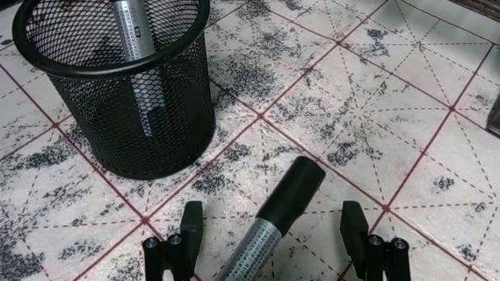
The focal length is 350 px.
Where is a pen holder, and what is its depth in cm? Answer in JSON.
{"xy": [66, 32], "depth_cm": 19.4}
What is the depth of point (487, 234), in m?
0.193
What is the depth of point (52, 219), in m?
0.193
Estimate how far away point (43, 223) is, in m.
0.191
